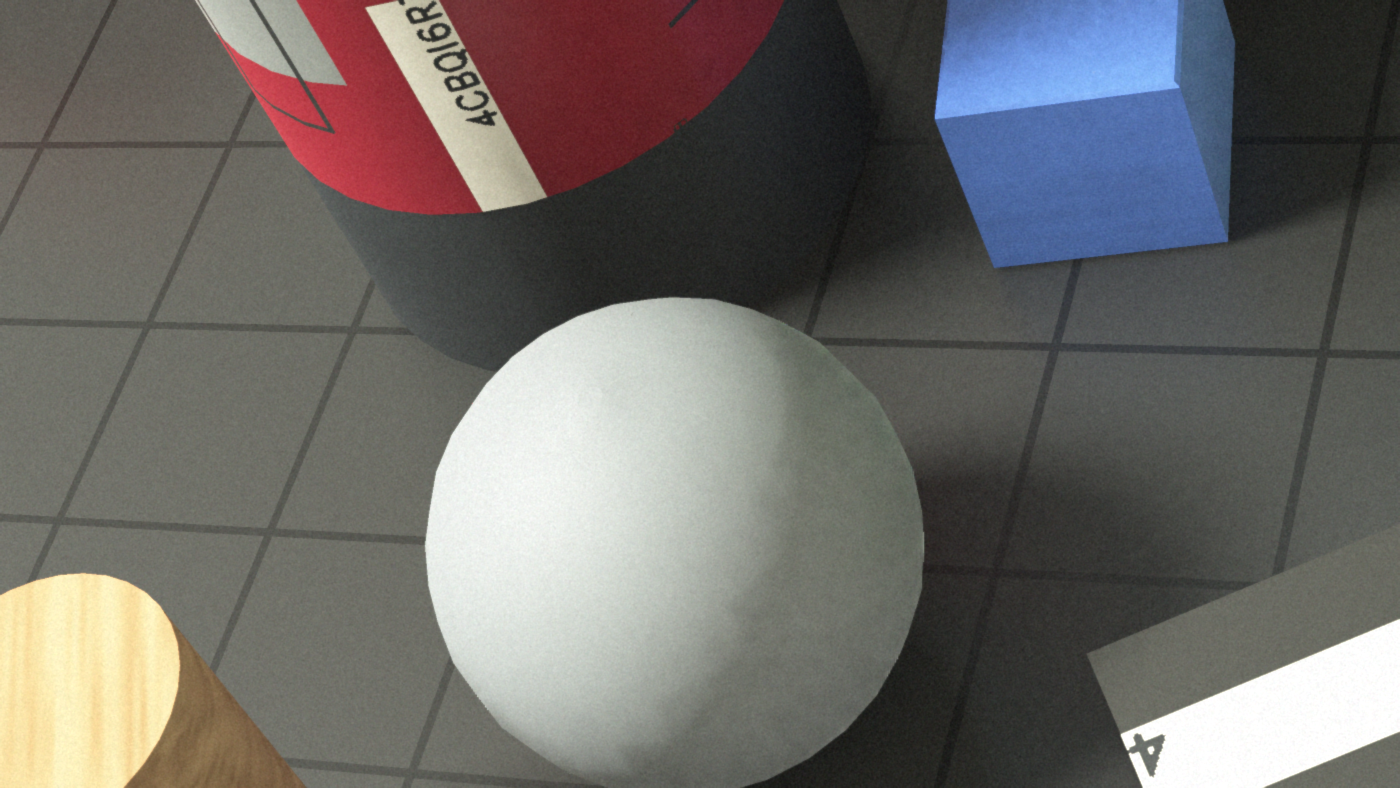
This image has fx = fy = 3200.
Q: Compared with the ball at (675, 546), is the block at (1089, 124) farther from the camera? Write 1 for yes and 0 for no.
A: 1
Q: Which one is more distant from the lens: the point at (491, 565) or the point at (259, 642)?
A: The point at (259, 642).
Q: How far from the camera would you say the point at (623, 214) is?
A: 474 mm.
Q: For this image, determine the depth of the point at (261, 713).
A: 480 mm.
